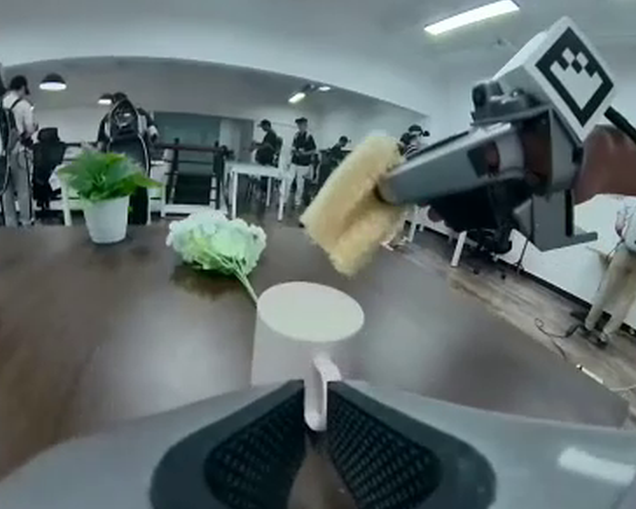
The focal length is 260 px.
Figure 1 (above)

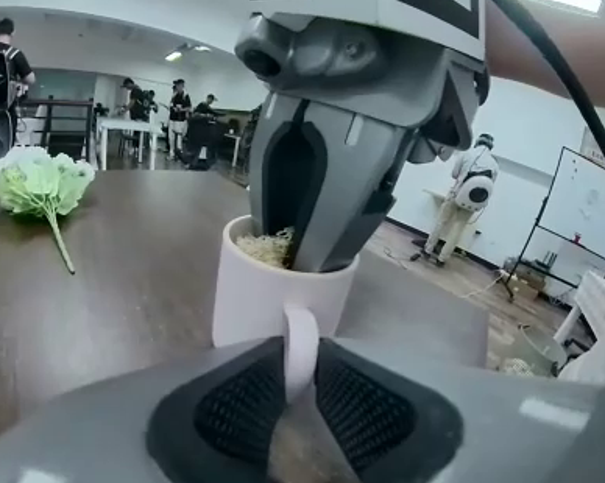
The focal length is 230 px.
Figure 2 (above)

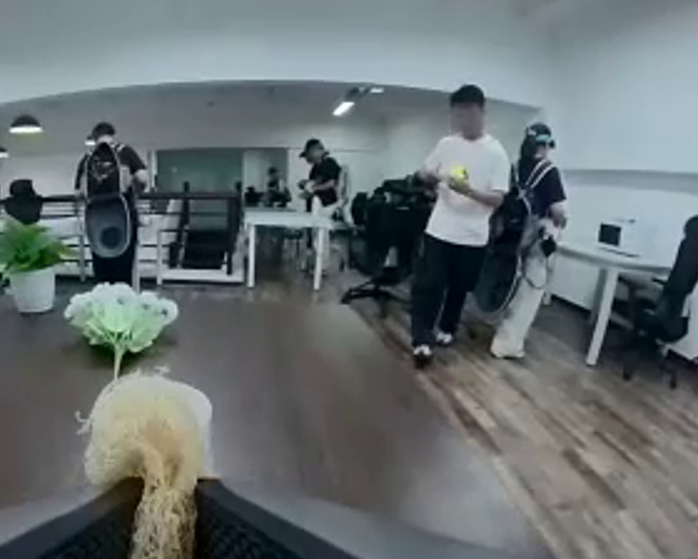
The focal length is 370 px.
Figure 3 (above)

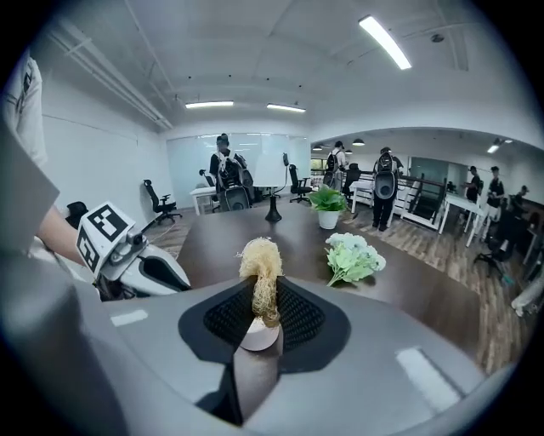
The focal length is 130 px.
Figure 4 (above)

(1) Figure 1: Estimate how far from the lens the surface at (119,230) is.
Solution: 50 centimetres
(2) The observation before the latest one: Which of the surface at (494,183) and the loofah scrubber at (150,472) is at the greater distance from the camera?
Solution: The surface at (494,183)
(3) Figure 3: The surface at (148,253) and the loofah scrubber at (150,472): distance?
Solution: 399 centimetres
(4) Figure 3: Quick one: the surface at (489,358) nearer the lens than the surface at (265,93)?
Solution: Yep
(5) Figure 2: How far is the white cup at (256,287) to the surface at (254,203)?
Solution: 6 centimetres
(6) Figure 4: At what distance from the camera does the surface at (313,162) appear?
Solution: 462 centimetres
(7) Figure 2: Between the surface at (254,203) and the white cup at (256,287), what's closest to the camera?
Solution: The white cup at (256,287)
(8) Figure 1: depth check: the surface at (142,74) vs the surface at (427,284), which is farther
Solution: The surface at (142,74)
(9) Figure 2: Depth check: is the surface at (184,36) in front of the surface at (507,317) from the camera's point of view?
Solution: Nope
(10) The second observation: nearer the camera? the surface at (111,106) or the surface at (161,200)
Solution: The surface at (161,200)
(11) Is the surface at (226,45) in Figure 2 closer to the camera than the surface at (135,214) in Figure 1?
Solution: Nope
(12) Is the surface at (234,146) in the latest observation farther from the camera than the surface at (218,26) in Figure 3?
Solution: Yep
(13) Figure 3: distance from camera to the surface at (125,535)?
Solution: 7 centimetres
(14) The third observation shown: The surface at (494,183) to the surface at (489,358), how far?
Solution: 111 centimetres
